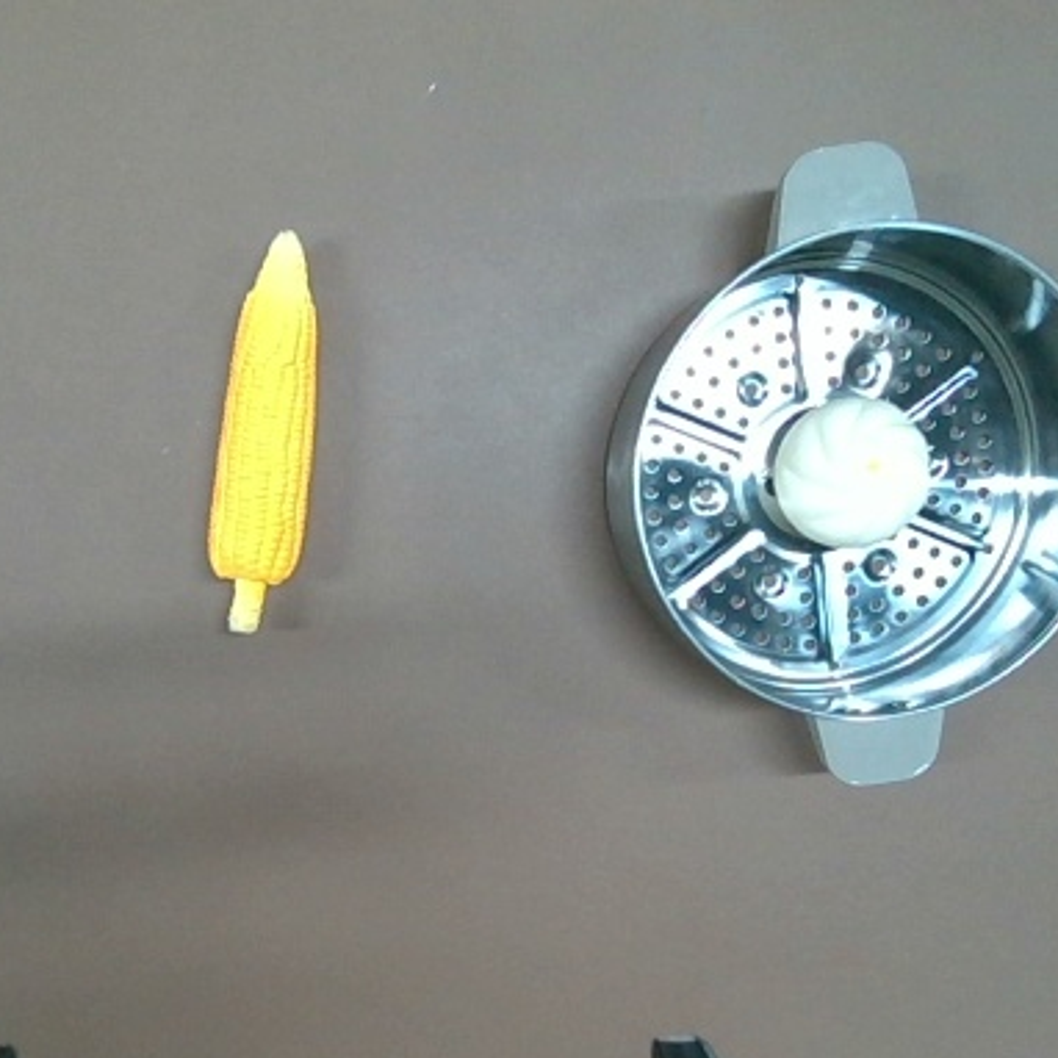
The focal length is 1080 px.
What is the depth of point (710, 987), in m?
0.643
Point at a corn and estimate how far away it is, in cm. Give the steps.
Position in the image: (272, 389)
Edge pixels: (246, 633), (288, 234)
Size in the image = sqrt((288 - 246)**2 + (633 - 234)**2) = 401 px
Real size ~ 20.9 cm
Distance = focal length * real size / size in the image = 1080 * 20.9 / 401 = 56.3 cm
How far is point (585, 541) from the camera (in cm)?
59.6
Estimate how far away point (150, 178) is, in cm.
56.4
